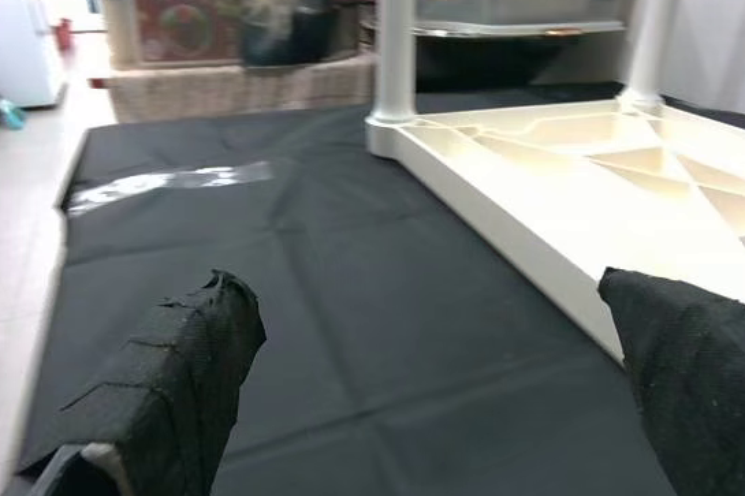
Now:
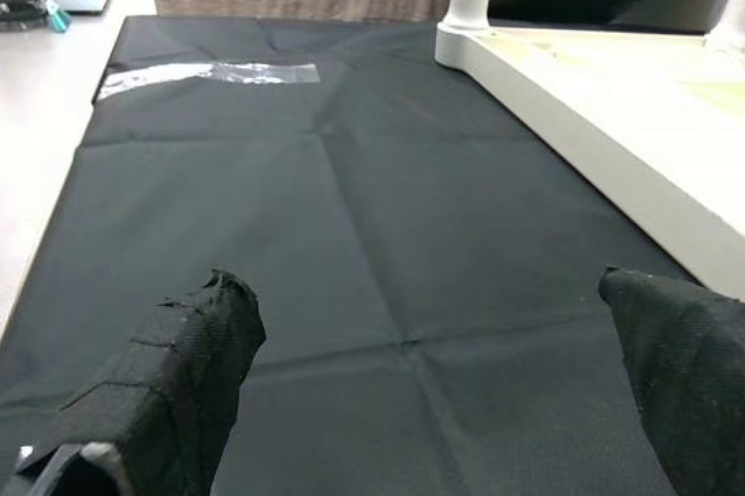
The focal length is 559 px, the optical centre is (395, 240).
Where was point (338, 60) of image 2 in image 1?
[285, 155]
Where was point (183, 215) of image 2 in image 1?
hidden
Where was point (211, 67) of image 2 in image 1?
[171, 176]
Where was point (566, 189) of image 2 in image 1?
[492, 255]
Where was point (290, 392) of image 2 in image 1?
[265, 468]
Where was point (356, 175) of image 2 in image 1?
[309, 266]
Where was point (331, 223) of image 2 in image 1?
[290, 314]
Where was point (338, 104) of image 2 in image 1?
[289, 198]
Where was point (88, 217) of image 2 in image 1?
[78, 336]
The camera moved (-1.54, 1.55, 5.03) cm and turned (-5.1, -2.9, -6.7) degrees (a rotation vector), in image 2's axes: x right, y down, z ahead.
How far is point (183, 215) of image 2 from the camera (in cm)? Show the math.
Same point in image 1: hidden, so can't triangulate
Depth ≈ 26.1 cm
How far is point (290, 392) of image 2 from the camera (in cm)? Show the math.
Same point in image 1: (265, 468)
Lens distortion: small
Without the rotation = (265, 468) rotated by (5.1, 2.9, 6.7) degrees = (276, 396)
Disparity in x = 276 - 290 = -14 px
Pixels from centre = 276 - 395 = -119 px
Depth = (focal length × move right - pixels from centre × move ahead) / disparity = (559 × (-1.54) - (-119) × 5.03) / (-14) = (-860.86 - (-598.57)) / (-14) = -262.29 / (-14) = 18.7 cm
